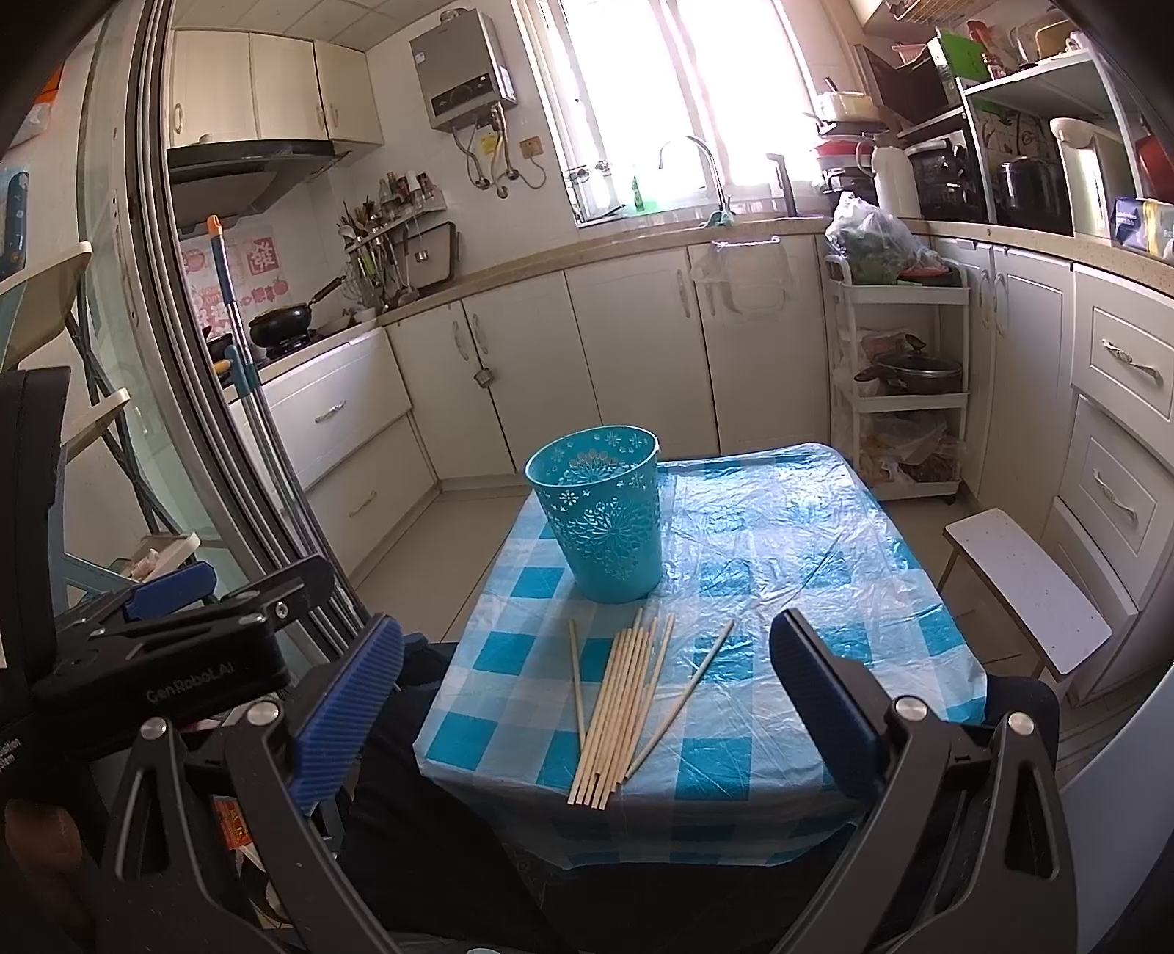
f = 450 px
Which direction in the image, down or up, should the teal cut-out basket at (601, 501) be moved toward the chopstick at (711, 654)?

down

Would a 0.2 m gap between the fingers be too small for the teal cut-out basket at (601, 501)? True or false?

false

